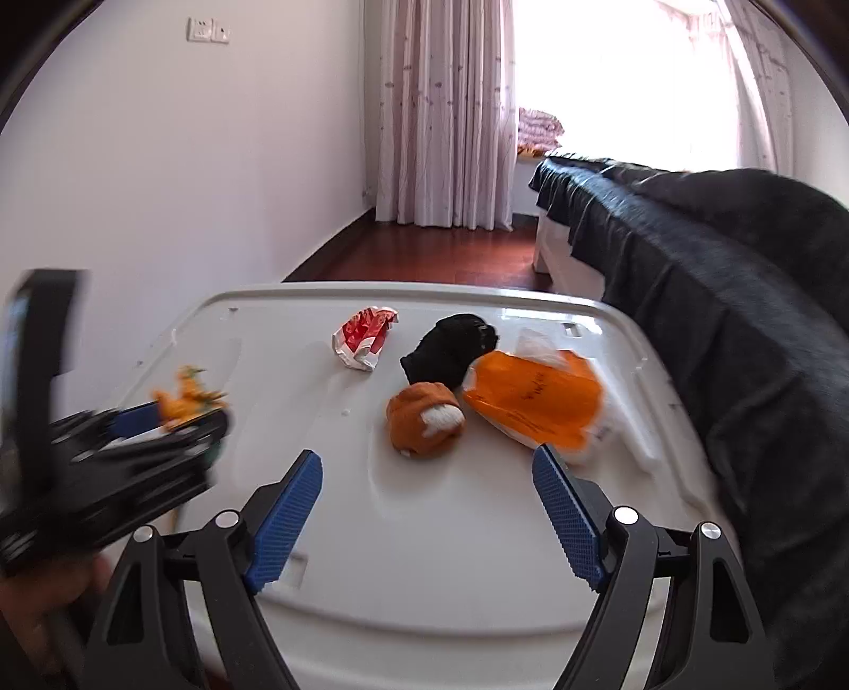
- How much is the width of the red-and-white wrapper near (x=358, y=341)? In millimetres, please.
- 45 millimetres or so.
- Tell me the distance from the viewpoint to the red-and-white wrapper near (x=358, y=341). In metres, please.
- 0.312 metres or so.
